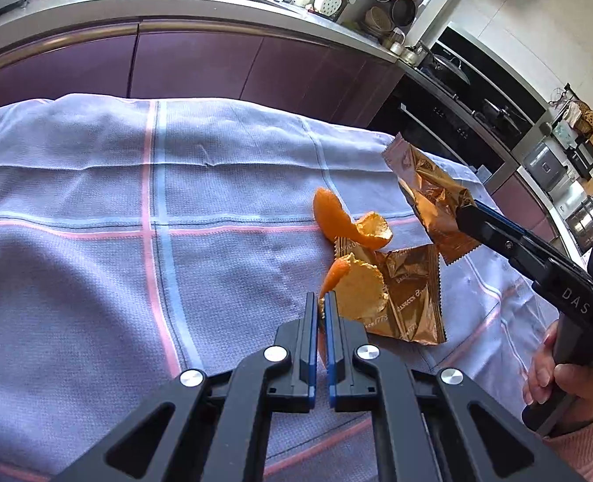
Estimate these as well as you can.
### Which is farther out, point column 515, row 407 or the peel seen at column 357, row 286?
Point column 515, row 407

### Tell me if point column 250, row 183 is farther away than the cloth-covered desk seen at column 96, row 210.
Yes

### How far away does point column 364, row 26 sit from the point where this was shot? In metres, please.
Approx. 1.366 metres

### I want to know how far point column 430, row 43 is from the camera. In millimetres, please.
Approx. 1287 millimetres

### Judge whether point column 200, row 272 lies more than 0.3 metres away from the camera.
No

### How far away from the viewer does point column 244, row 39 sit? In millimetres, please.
Approx. 490 millimetres

